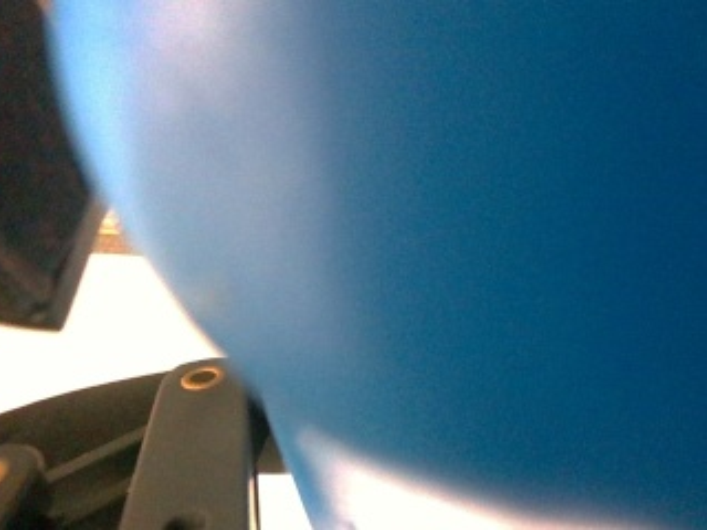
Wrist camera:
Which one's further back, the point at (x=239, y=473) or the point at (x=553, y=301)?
point at (x=239, y=473)
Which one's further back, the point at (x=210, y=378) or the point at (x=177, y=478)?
point at (x=210, y=378)
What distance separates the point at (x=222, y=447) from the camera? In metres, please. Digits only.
0.076
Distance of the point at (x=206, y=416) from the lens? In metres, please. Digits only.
0.082
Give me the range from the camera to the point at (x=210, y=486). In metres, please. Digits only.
0.069
